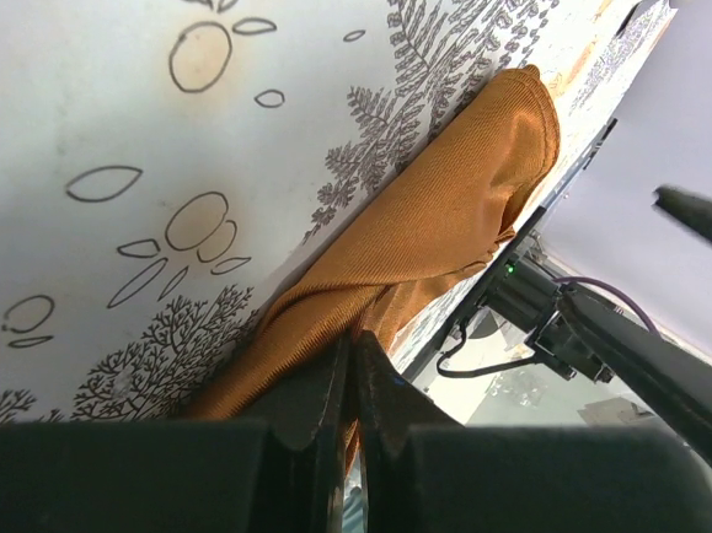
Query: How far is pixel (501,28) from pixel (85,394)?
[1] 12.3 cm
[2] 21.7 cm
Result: [1]
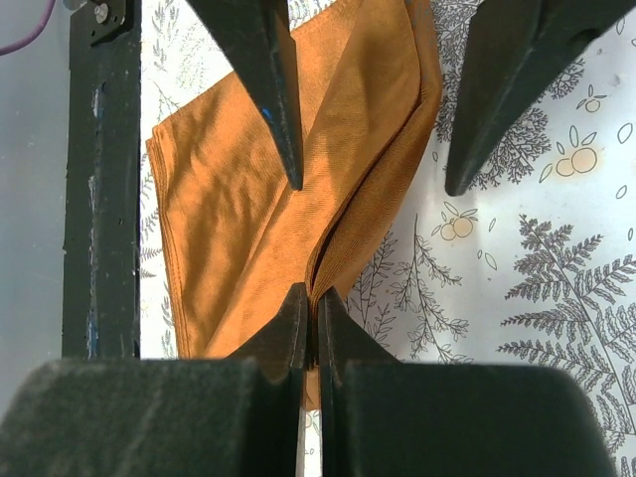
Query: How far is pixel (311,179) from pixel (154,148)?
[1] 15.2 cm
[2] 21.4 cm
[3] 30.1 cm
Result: [1]
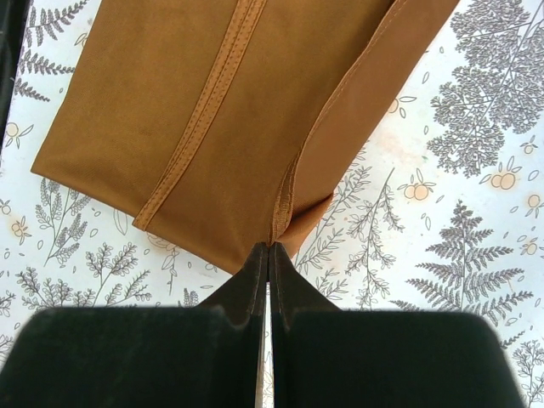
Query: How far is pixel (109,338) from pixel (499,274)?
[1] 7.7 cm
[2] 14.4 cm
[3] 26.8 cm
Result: [3]
